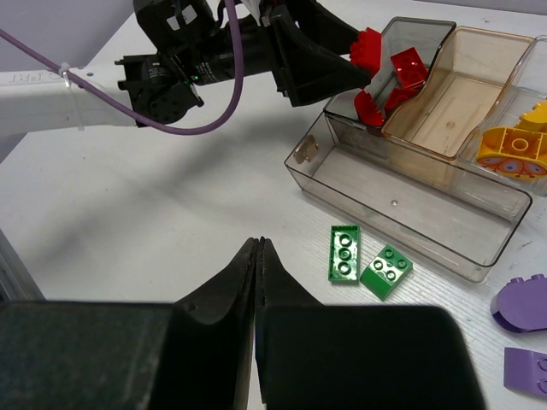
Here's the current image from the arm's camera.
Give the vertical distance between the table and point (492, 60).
3.0 centimeters

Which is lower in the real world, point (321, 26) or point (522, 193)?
point (522, 193)

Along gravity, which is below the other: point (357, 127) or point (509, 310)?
point (509, 310)

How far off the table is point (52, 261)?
0.0 centimeters

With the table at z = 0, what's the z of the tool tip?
24.0 centimeters

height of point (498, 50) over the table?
4.6 centimeters

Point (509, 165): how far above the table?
3.1 centimeters

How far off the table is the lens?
37.0 centimeters

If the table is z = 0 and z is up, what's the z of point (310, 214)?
0.0 centimeters

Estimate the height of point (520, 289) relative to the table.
3.2 centimeters

